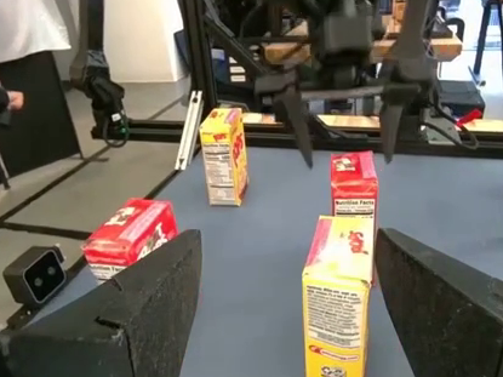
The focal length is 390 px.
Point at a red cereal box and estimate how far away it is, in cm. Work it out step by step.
Position in the image: (353, 171)
Edge pixels: (331, 189), (377, 189)
Size in the image = 377 − 331 = 46 px
True size ≈ 4.0 cm
Distance = focal length × true size ÷ size in the image = 390 × 4.0 ÷ 46 = 33.9 cm
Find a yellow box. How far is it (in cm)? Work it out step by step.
Position in the image: (339, 262)
Edge pixels: (303, 306), (367, 310)
Size in the image = √((367 − 303)² + (310 − 306)²) = 64 px
True size ≈ 4.1 cm
Distance = focal length × true size ÷ size in the image = 390 × 4.1 ÷ 64 = 25.0 cm
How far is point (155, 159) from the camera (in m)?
2.822
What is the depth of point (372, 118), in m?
0.781
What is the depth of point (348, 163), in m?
0.377
